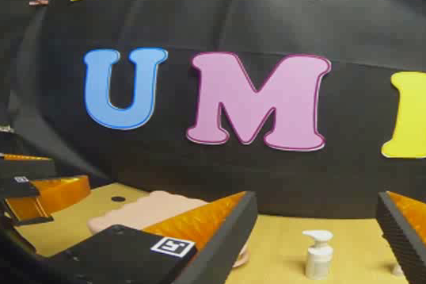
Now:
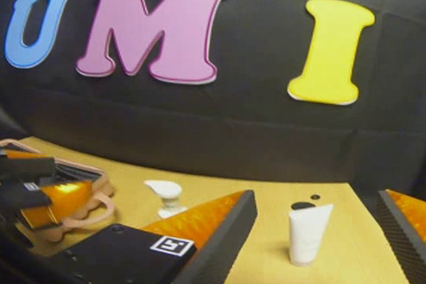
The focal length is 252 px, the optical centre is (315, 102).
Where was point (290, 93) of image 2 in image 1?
[383, 153]
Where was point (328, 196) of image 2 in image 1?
hidden
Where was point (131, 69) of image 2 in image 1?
[246, 139]
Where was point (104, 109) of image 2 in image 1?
[214, 169]
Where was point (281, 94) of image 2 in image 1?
[376, 154]
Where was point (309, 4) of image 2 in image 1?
[394, 78]
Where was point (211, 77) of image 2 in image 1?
[321, 145]
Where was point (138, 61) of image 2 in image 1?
[253, 133]
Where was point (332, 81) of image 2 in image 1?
[415, 141]
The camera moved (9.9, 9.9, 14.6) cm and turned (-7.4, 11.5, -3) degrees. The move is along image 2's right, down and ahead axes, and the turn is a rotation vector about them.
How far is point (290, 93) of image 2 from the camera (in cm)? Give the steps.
Match in image 1: (383, 153)
Lens distortion: too large to triangulate
Depth ≈ 57.2 cm
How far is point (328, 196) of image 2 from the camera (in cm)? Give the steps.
Match in image 1: hidden, so can't triangulate
Depth ≈ 60.7 cm
